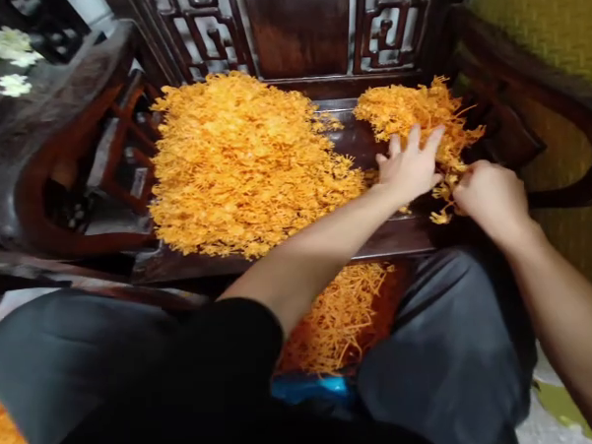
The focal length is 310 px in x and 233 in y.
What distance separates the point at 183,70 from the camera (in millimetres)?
584

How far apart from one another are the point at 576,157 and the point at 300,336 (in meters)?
0.556

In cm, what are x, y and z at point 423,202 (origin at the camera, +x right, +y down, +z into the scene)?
(21.8, -4.3, 50.0)

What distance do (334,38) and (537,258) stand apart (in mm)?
577

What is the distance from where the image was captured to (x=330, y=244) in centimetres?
30.8

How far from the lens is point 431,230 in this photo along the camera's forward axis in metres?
0.491

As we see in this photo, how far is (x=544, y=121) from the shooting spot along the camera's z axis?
1.336 feet

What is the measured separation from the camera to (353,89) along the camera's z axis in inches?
24.32

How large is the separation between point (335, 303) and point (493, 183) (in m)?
0.388

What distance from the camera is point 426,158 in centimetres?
40.4

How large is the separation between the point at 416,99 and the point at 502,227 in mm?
352

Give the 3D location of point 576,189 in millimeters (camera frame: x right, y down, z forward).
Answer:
(328, -49, 318)

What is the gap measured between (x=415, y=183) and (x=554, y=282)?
200 mm

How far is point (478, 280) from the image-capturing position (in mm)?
367

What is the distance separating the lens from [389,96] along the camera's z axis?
21.09 inches

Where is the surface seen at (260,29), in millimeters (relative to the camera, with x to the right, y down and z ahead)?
(-63, -449, 506)

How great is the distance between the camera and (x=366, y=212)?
0.346 metres

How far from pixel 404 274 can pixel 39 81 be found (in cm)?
69.6
